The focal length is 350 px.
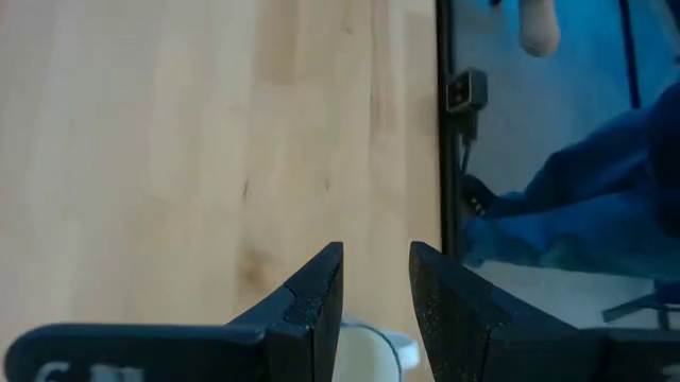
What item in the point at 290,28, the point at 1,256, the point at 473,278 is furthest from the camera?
the point at 290,28

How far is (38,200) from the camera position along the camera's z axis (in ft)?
1.000

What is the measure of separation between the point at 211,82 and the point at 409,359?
332 millimetres

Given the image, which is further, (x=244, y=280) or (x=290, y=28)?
(x=290, y=28)

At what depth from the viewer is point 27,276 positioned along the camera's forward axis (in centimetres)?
29.5

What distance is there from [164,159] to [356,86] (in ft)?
0.750

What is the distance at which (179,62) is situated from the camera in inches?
14.09

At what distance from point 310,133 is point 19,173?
271mm

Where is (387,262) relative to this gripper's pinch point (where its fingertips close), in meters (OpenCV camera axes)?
(0.040, 0.059, 0.284)

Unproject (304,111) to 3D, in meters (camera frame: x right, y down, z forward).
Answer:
(-0.044, -0.094, 0.390)

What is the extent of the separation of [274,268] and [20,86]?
11.43 inches

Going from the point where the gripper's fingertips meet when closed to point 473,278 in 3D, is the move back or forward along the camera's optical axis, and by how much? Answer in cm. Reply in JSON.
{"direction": "back", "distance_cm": 3.1}

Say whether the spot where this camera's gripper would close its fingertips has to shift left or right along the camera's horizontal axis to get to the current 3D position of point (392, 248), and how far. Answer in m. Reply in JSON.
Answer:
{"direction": "right", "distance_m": 0.047}

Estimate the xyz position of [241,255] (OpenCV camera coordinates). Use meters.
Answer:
(-0.103, 0.062, 0.348)

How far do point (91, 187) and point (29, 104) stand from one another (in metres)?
0.094

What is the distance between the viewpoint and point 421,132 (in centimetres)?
43.3

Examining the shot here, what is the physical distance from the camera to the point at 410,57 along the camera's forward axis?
444mm

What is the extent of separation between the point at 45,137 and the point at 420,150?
0.388m

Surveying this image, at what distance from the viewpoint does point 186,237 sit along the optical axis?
0.335 m

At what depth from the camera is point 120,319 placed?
0.310 meters

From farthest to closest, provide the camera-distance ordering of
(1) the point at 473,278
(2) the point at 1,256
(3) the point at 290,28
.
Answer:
(3) the point at 290,28
(2) the point at 1,256
(1) the point at 473,278

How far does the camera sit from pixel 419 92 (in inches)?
17.33

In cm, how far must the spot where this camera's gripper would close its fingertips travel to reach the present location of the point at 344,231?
27.6

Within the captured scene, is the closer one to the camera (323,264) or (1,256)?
(323,264)

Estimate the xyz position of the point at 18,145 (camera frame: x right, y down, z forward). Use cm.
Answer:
(-29.2, -4.4, 30.7)

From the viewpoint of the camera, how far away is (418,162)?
0.425 metres

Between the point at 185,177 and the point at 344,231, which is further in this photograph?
the point at 344,231
